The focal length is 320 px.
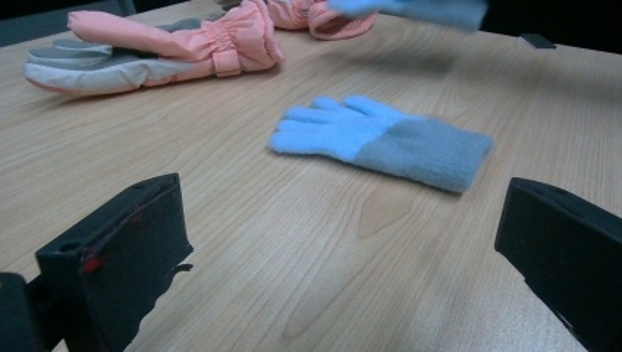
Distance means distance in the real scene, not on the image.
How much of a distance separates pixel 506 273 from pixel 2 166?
11.55 inches

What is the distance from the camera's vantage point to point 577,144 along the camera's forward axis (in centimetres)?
21.5

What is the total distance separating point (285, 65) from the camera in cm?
31.9

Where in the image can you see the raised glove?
(418, 8)

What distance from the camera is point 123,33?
0.816ft

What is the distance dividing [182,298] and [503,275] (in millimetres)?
140

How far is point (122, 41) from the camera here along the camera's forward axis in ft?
0.825

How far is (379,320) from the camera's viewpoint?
12.6 centimetres

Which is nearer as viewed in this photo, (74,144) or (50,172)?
(50,172)

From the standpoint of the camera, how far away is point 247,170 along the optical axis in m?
0.195

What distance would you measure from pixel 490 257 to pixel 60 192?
0.763 ft

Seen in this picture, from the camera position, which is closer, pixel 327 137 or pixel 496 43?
pixel 327 137

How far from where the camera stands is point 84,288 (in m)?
0.056

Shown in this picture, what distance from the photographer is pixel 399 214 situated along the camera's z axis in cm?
16.8

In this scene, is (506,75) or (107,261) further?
(506,75)

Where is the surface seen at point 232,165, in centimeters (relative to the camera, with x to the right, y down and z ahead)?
(-4.9, -0.7, 20.0)

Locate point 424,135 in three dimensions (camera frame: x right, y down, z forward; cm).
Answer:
(7.1, -2.6, 19.9)

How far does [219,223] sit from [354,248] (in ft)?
0.228
